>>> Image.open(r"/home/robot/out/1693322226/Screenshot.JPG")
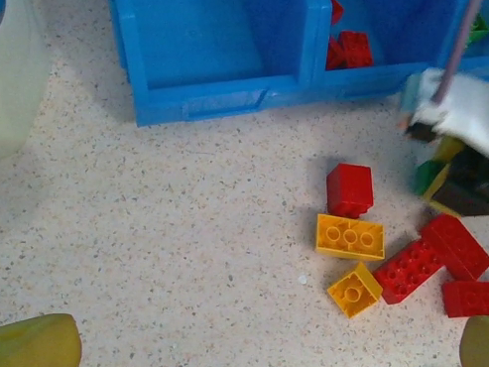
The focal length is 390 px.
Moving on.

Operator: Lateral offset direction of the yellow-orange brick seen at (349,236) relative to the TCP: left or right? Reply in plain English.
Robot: I'd say right.
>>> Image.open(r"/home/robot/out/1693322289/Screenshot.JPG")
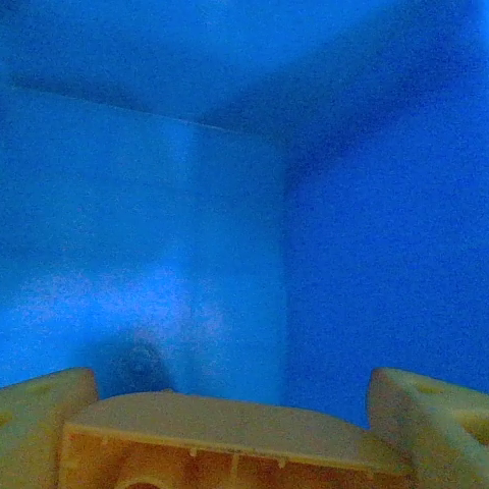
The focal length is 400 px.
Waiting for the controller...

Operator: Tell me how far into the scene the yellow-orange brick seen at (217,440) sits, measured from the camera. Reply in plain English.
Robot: 6.4 cm, roughly.
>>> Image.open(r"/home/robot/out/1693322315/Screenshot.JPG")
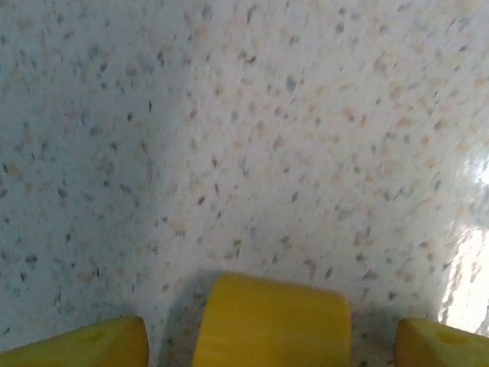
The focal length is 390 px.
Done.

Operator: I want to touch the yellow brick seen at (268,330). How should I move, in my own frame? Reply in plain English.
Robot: 0.0 cm right, 1.0 cm up and 0.8 cm back, relative to the hand.
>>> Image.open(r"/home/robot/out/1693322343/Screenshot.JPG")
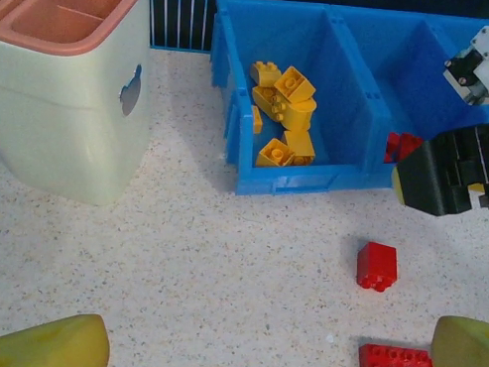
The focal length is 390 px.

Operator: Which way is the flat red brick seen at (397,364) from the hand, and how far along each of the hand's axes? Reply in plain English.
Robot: 12.2 cm right, 23.4 cm down and 18.4 cm forward, gripper frame.
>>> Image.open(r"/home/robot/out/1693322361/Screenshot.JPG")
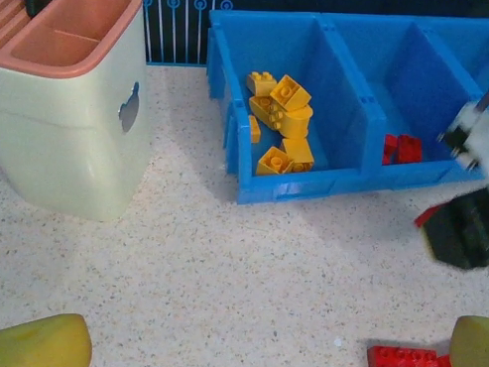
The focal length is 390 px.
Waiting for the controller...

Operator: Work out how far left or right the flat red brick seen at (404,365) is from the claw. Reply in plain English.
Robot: 12.9 cm right, approximately.
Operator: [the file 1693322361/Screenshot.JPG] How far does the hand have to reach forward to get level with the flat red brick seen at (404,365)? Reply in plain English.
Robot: The flat red brick seen at (404,365): 18.4 cm.
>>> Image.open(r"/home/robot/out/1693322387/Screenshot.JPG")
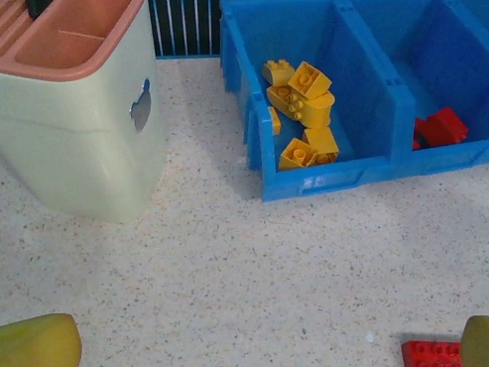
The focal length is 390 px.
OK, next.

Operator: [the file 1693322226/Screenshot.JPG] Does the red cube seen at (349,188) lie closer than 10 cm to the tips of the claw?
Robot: no
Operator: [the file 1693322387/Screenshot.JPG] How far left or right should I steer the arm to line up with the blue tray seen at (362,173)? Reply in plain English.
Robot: Maybe 10.0 cm right.
